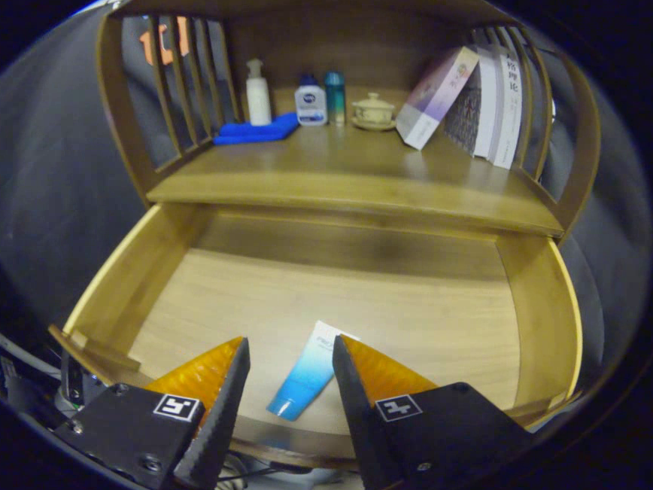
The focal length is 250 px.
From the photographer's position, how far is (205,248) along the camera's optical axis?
34.8 cm

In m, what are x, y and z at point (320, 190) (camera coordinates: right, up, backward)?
(-0.006, 0.064, -0.244)

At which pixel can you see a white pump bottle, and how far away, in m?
(258, 94), 0.390 m

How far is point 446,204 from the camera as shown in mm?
226

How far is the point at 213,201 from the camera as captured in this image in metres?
0.245

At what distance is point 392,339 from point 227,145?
0.424 metres

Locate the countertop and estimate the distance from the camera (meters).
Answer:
(335, 172), 0.276 meters

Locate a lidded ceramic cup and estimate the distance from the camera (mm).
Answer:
(375, 111), 374 mm

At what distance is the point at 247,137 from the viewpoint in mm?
371

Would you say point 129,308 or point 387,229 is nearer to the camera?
point 129,308

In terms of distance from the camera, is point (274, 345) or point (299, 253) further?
point (299, 253)

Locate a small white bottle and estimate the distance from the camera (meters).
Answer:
[311,101], 0.399 meters

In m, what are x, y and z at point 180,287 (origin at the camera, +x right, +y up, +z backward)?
(-0.195, -0.067, -0.287)

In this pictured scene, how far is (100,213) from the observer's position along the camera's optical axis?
0.700 meters

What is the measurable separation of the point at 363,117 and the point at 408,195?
0.846ft

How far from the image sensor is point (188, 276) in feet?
0.992

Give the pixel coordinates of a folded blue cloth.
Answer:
(256, 131)

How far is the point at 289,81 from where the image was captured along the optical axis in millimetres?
400

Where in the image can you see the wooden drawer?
(529,308)

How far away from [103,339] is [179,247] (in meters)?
0.195

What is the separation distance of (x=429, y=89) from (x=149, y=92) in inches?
40.23

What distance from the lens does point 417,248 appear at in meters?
0.353

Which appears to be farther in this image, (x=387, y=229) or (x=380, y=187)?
(x=387, y=229)
